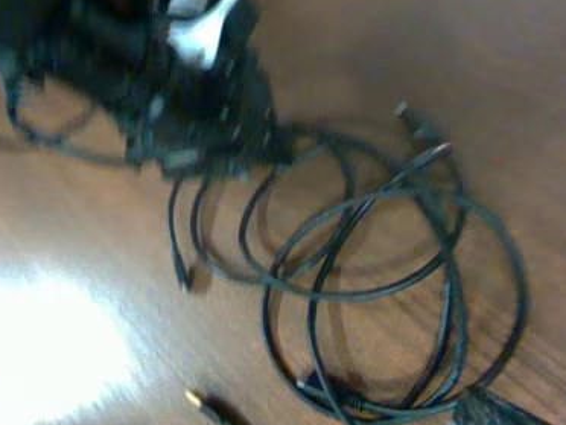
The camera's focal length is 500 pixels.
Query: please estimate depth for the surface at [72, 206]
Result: Roughly 47.5 centimetres
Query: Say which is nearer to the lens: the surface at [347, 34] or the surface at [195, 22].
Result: The surface at [195, 22]
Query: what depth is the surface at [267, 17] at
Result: Roughly 47.7 centimetres
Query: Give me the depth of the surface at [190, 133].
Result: Roughly 29.4 centimetres
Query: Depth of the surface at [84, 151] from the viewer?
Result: Roughly 50.1 centimetres
